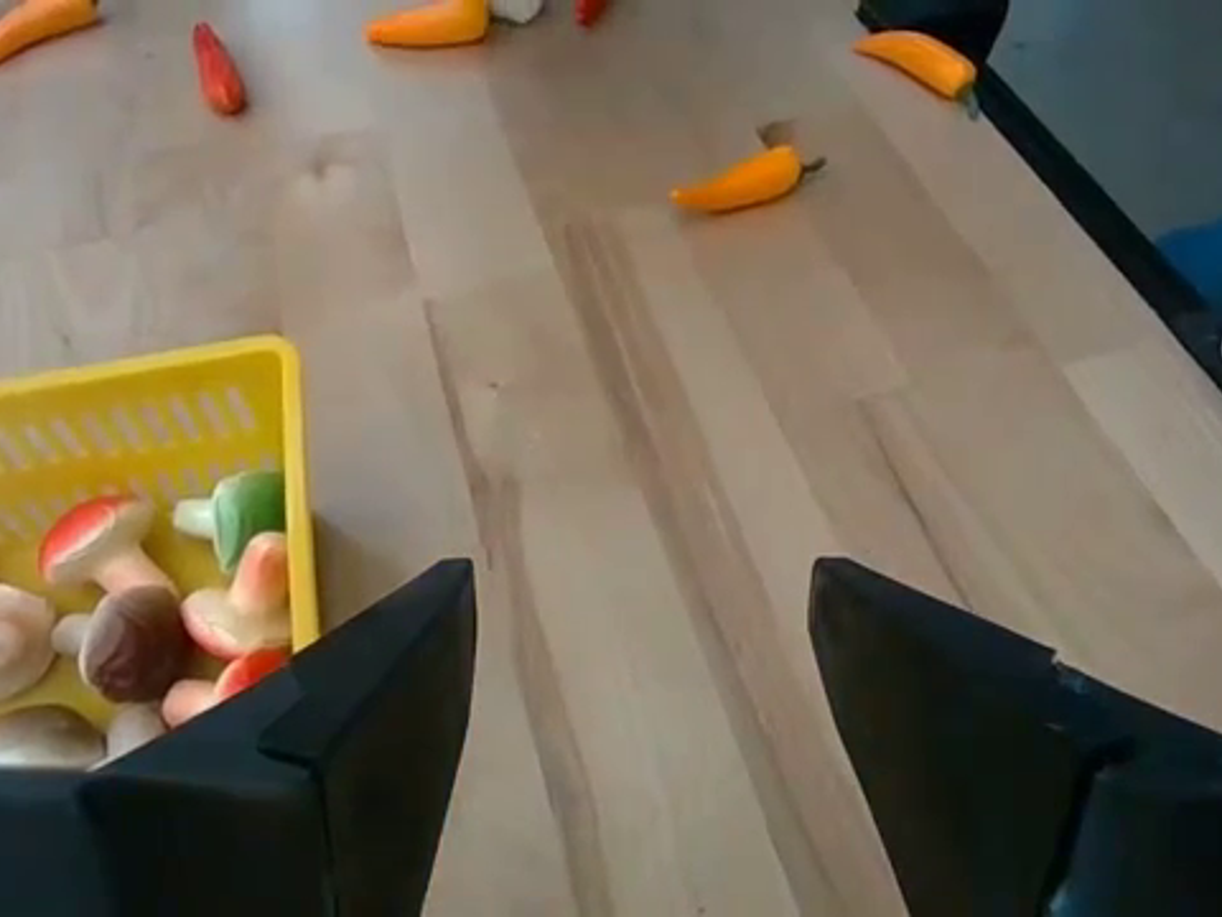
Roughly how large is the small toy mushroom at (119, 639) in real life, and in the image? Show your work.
True size ≈ 2.5 cm
Endpoints: (107, 597), (137, 700)
Size in the image = √((137 - 107)² + (700 - 597)²) = 107 px
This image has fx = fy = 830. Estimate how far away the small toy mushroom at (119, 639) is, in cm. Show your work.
Distance from the camera = focal length · true size / size in the image = 830 · 2.5 / 107 = 19.4 cm
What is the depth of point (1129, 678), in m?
0.207
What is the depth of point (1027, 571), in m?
0.222
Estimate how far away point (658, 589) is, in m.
0.221
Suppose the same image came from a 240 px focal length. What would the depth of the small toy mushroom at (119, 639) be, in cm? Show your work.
Distance from the camera = focal length · true size / size in the image = 240 · 2.5 / 107 = 5.6 cm
